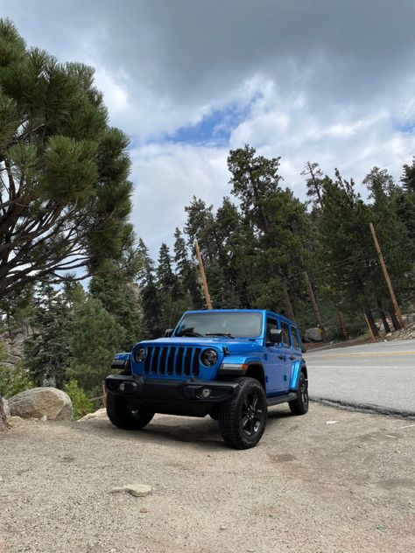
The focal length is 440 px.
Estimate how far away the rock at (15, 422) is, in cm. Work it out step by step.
Opposite edges: (8, 422), (23, 422)
Physical span ≈ 21.8 cm
Span in the image = 23 - 8 = 15 px
Distance = focal length * physical span / span in the image = 440 * 21.8 / 15 = 639.5 cm
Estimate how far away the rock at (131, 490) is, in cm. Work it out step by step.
Opposite edges: (110, 490), (152, 490)
Physical span ≈ 33.2 cm
Span in the image = 152 - 110 = 42 px
Distance = focal length * physical span / span in the image = 440 * 33.2 / 42 = 347.8 cm
